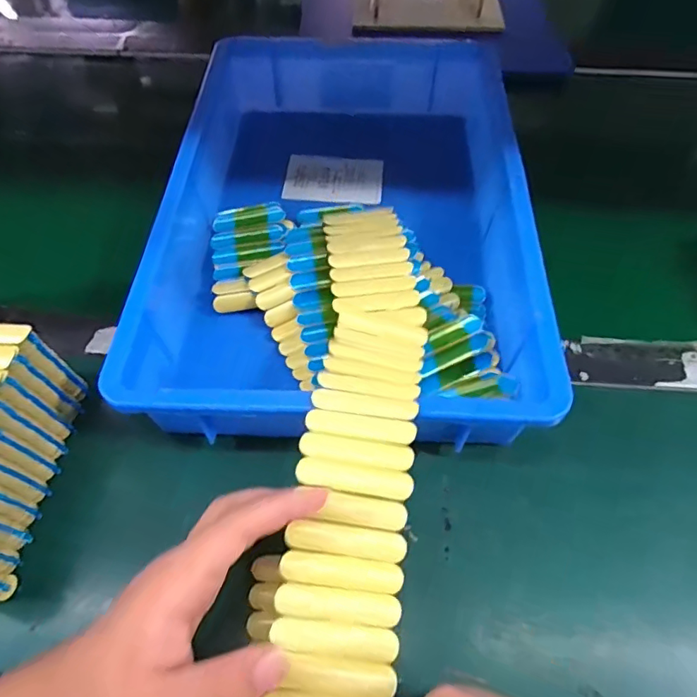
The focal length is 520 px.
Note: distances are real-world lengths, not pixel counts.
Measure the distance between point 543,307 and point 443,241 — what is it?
0.555 ft

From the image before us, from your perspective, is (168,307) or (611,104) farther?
(611,104)

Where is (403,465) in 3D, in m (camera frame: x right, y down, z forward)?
(0.030, 0.065, 0.287)

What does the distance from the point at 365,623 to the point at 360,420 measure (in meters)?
0.10

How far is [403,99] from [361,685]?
1.850 feet

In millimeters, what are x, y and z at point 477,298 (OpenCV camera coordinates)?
(109, -43, 440)

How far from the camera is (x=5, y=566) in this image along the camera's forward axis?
1.078 feet

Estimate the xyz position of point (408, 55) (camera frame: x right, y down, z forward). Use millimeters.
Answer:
(65, -317, 563)

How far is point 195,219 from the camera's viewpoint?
45.1cm

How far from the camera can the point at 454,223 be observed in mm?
513

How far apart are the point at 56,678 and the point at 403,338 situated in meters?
0.26

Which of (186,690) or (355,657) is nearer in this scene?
(186,690)

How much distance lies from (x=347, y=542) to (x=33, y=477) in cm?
22.9

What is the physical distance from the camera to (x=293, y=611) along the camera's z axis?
0.860 feet

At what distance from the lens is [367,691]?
0.816 ft

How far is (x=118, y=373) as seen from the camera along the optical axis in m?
0.32

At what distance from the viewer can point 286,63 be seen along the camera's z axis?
1.887ft

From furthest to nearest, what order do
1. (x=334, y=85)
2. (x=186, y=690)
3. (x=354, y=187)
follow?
(x=334, y=85), (x=354, y=187), (x=186, y=690)

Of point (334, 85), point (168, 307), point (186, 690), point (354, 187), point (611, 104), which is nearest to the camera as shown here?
point (186, 690)

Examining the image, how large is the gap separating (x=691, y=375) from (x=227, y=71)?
0.53 m

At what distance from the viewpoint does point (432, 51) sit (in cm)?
55.6

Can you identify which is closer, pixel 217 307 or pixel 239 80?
pixel 217 307

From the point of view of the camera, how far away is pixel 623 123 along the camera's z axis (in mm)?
1631
